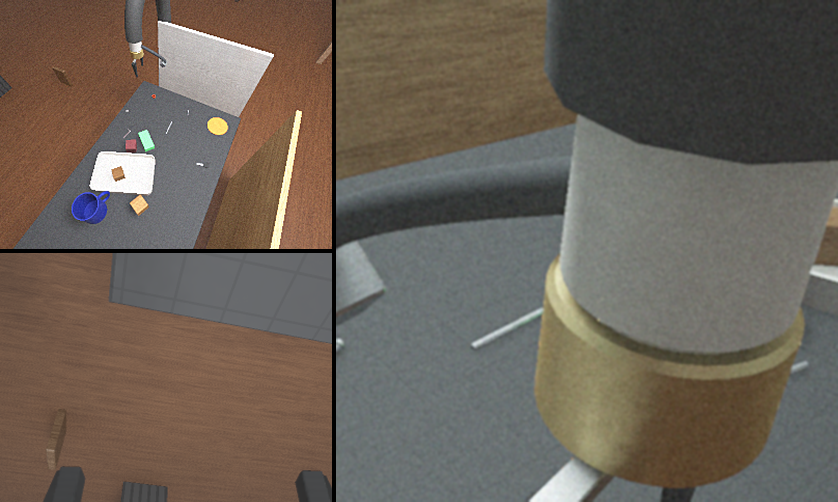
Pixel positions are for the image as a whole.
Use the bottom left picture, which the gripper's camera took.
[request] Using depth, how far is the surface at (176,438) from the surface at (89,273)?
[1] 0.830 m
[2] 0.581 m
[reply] [1]
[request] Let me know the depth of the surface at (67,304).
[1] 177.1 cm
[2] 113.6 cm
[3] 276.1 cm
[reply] [2]
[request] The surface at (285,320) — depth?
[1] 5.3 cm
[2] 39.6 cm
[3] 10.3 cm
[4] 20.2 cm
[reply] [4]
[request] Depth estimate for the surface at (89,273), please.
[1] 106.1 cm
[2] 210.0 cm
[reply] [1]
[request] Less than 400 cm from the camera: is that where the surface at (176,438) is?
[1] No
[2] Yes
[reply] [2]
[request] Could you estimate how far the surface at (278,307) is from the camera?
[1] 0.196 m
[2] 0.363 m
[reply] [1]
